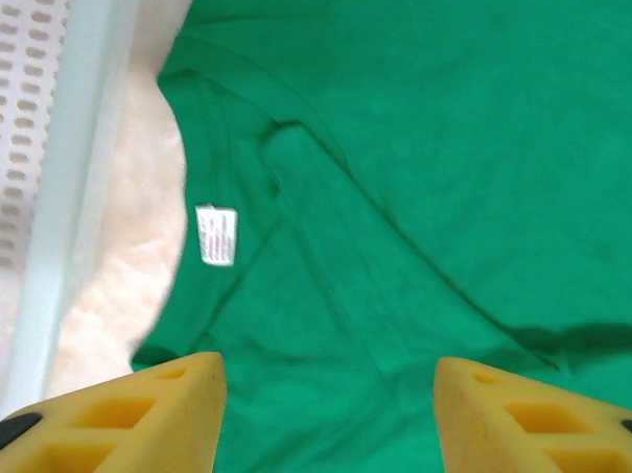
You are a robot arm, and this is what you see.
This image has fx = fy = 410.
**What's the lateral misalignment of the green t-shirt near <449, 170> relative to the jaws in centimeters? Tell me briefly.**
Something like 6.9cm right.

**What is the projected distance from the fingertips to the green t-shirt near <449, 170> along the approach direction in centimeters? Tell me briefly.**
Estimated 15.9cm.

